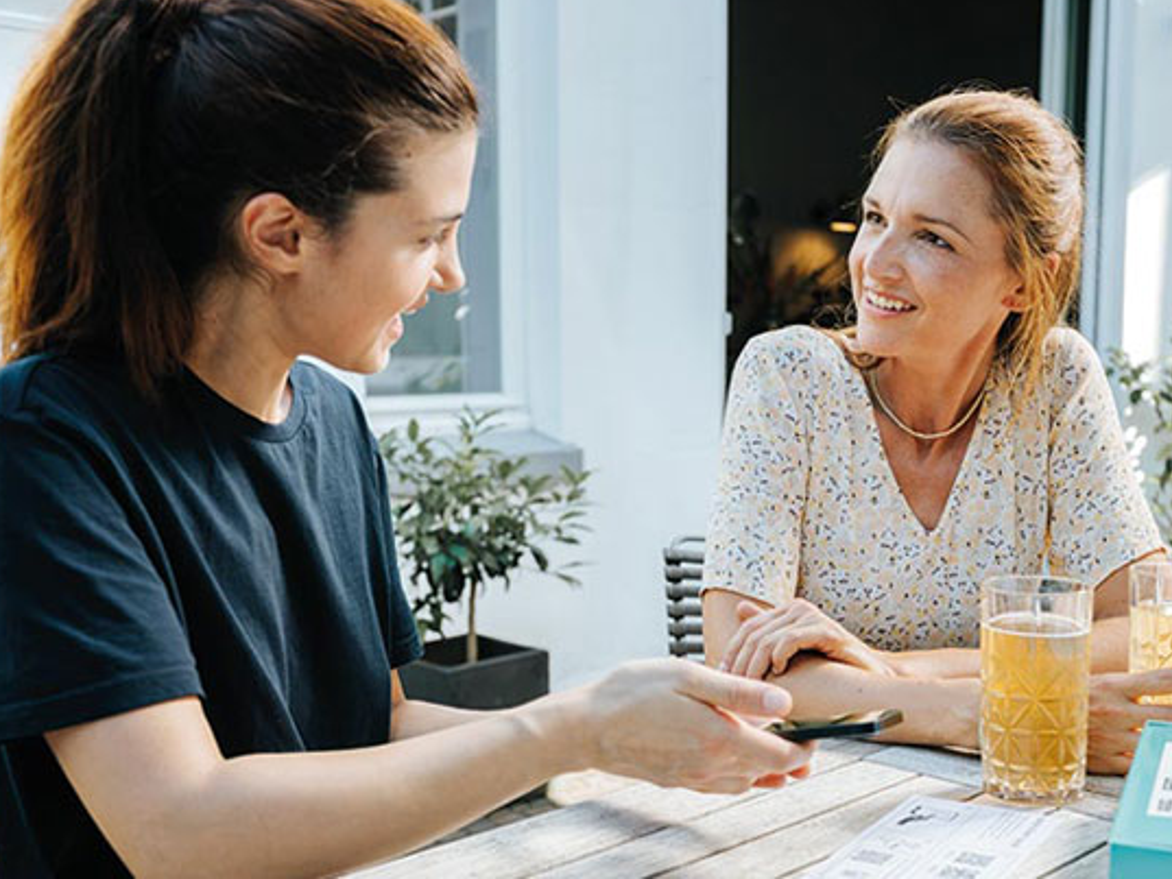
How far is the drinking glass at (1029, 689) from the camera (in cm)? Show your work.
Opposite edges: (1038, 575), (1028, 805)
Real size ≈ 18.8 cm
Size in pixels = √((1038 - 1028)² + (805 - 575)²) = 230 px
Focal length ≈ 1260 px
Distance from the camera = focal length · real size / size in pixels = 1260 · 18.8 / 230 = 103.0 cm
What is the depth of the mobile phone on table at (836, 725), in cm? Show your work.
Opposite edges: (773, 734), (903, 719)
Real size ≈ 9.0 cm
Size in pixels = √((903 - 773)² + (734 - 719)²) = 131 px
Distance from the camera = focal length · real size / size in pixels = 1260 · 9.0 / 131 = 86.6 cm
